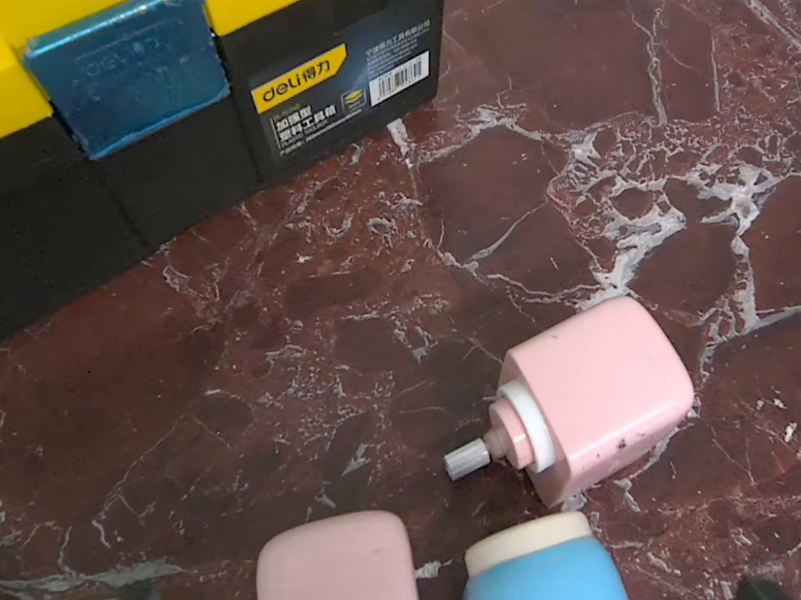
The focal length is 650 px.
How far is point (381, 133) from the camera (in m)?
0.419
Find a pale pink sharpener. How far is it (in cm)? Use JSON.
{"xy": [595, 393], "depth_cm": 25.9}
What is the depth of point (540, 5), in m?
0.483
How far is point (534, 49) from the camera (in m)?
0.460
